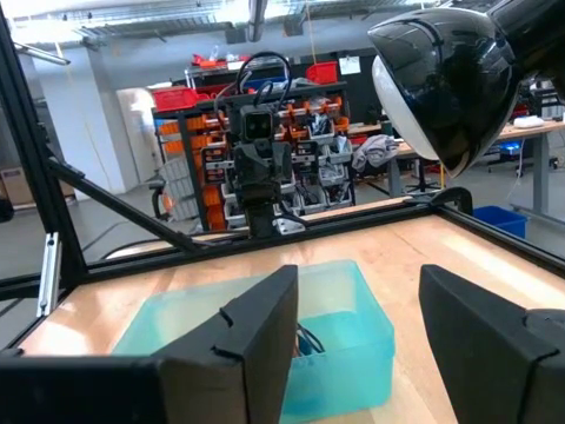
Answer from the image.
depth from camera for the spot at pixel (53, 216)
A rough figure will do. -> 0.71m.
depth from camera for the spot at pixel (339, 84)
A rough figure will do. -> 2.35m.
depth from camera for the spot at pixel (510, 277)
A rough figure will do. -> 0.48m.
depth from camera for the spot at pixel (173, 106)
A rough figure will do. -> 2.66m.
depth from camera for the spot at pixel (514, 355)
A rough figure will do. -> 0.06m.
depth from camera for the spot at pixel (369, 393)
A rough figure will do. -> 0.31m.
